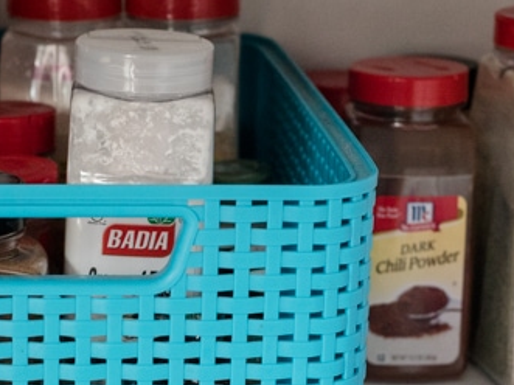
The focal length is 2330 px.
Q: Please, the length of the dark chili powder container at pixel (416,215)? [centimetres]
A: 16.5 centimeters
Q: Which is the more faraway one, the dark chili powder container at pixel (416,215) or the teal plastic basket?
A: The dark chili powder container
